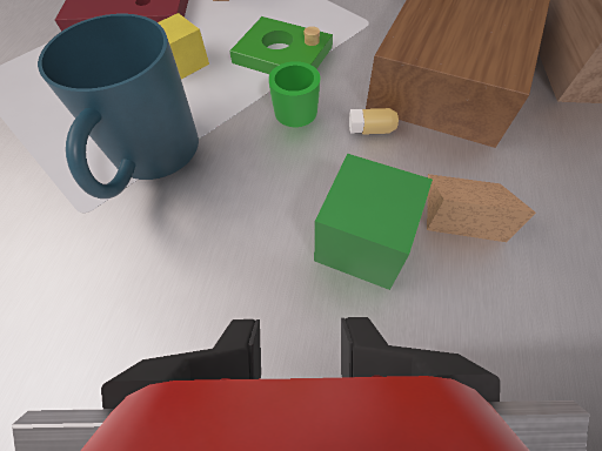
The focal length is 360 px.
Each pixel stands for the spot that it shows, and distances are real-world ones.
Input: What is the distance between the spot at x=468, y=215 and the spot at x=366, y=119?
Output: about 11.0 cm
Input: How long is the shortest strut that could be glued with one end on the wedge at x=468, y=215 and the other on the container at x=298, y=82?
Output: about 10.5 cm
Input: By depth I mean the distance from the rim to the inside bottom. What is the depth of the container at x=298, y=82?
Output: about 3.2 cm
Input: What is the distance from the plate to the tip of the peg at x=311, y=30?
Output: about 1.0 cm
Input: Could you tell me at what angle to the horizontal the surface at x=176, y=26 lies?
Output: about 0°
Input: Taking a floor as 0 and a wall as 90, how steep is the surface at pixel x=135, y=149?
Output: about 87°
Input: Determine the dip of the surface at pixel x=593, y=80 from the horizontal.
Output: about 90°
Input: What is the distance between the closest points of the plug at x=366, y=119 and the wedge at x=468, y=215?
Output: about 4.7 cm
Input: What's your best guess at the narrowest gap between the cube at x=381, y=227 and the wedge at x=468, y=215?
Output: about 1.1 cm
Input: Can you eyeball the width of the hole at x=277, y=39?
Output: about 3.0 cm
